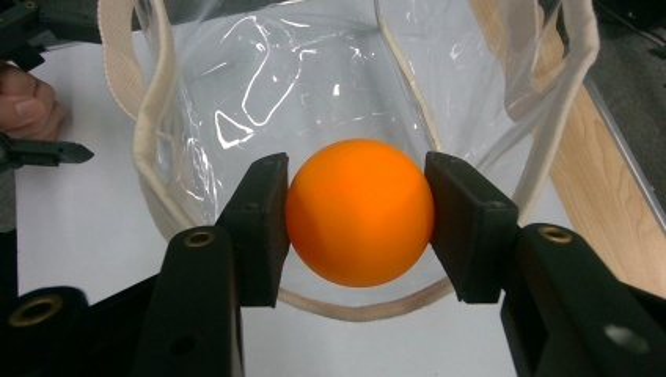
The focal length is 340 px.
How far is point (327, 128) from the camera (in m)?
0.340
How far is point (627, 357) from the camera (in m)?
0.045
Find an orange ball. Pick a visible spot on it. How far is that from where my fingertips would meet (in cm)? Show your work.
Where the fingertips would meet: at (359, 208), depth ≈ 11.2 cm
Orange ball: at (358, 211), depth ≈ 8.8 cm
Forward = object depth - fingertip depth = 8.8 - 11.2 = -2.4 cm
Right of the fingertips ≈ -0.2 cm
Down from the fingertips ≈ -0.1 cm
Distance = √(forward² + right² + down²) = √((-2.4)² + (-0.2)² + (-0.1)²) = 2.4 cm
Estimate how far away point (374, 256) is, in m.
0.089
